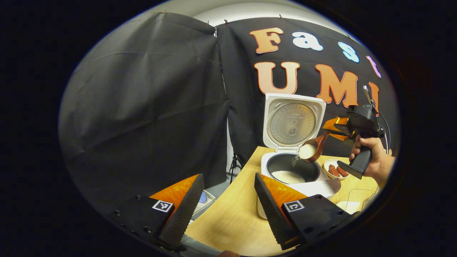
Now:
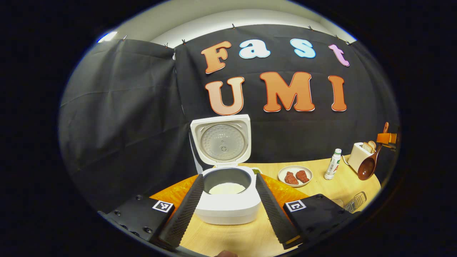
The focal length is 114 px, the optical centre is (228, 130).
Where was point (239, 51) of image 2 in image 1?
[292, 39]
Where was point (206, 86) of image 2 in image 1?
[255, 65]
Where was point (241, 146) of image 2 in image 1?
[308, 131]
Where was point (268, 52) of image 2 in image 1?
[321, 47]
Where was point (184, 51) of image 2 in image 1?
[227, 30]
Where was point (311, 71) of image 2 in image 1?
[356, 73]
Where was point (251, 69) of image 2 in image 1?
[305, 58]
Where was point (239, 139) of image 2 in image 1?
[310, 123]
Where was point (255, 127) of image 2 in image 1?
hidden
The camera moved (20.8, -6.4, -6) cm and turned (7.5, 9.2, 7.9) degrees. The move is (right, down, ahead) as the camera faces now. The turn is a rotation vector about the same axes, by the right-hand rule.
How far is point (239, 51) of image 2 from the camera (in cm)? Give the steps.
Match in image 1: (292, 39)
Lens distortion: too large to triangulate
Estimated depth ≈ 70.0 cm
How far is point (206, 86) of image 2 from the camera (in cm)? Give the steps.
Match in image 1: (255, 65)
Lens distortion: too large to triangulate
Estimated depth ≈ 89.9 cm
